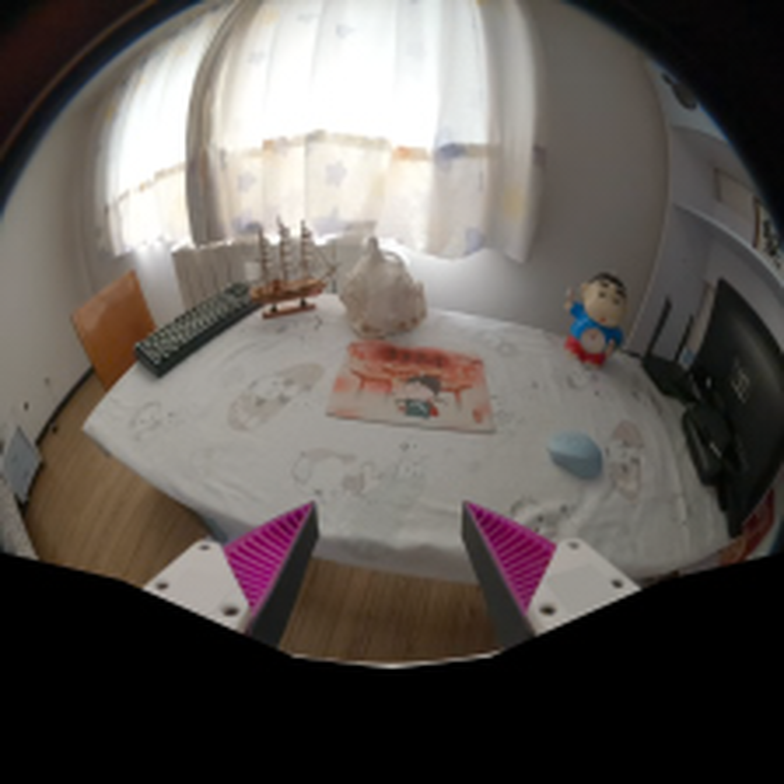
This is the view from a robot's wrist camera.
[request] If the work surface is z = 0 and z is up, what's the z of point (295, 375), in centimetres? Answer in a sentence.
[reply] It's 0.0 centimetres up.
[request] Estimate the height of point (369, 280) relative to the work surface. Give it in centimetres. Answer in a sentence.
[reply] Its height is 10.3 centimetres.
